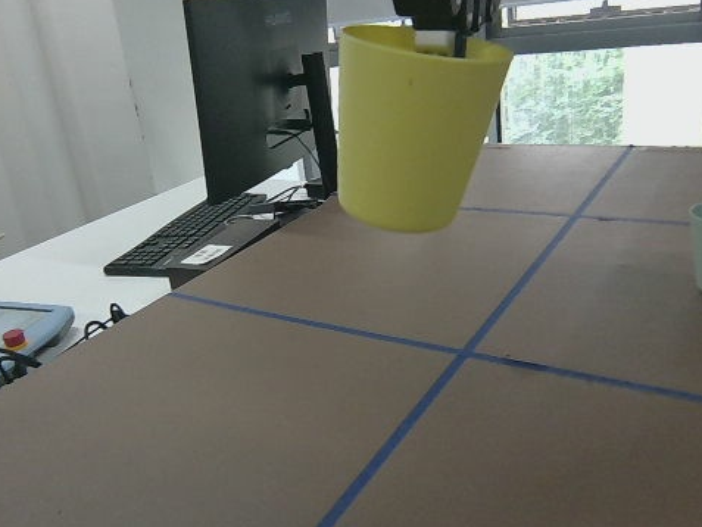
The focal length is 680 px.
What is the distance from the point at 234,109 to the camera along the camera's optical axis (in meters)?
1.074

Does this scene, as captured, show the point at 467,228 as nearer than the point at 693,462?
No

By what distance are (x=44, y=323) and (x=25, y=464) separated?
451mm

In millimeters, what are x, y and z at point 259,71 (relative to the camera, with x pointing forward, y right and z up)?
(1135, -153, 323)

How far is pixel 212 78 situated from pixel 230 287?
35.1 cm

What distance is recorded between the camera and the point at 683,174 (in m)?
1.072

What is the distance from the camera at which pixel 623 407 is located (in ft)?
1.827

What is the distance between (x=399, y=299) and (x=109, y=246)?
0.781 m

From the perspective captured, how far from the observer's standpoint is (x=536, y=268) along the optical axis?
812 mm

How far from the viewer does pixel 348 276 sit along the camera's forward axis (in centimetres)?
84.7

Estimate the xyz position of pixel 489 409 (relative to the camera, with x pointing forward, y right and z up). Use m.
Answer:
(0.568, 0.113, -0.120)

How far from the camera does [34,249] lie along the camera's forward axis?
1.381 m

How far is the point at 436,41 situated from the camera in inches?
12.44

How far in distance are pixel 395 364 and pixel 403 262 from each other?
0.798 feet

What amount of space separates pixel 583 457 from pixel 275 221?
786 mm

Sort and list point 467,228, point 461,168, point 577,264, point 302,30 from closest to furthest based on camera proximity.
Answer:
1. point 461,168
2. point 577,264
3. point 467,228
4. point 302,30

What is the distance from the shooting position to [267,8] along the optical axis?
1.148 metres

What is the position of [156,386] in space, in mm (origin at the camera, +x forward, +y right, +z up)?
(648, -186, -118)

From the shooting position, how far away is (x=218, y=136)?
1.045 metres

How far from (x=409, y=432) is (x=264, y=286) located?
34.8cm

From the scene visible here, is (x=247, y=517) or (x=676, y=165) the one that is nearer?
(x=247, y=517)

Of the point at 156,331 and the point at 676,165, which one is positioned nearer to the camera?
the point at 156,331

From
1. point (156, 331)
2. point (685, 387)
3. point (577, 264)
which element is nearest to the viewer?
point (685, 387)
